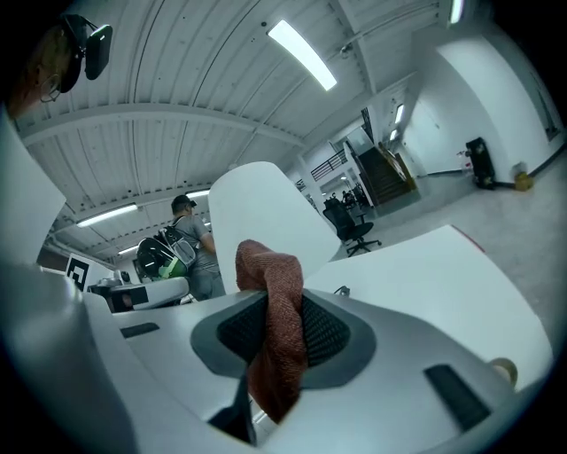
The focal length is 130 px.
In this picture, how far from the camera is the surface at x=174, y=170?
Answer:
202.0 centimetres
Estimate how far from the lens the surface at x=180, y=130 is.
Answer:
139.0 centimetres
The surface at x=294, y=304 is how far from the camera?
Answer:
8.1 centimetres
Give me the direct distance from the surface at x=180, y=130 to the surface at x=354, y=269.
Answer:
249.9 centimetres
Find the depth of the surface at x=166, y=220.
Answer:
339.0 centimetres
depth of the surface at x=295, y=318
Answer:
7.8 centimetres
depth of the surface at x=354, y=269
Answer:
49.3 centimetres
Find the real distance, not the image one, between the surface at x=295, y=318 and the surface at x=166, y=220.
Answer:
497.9 centimetres
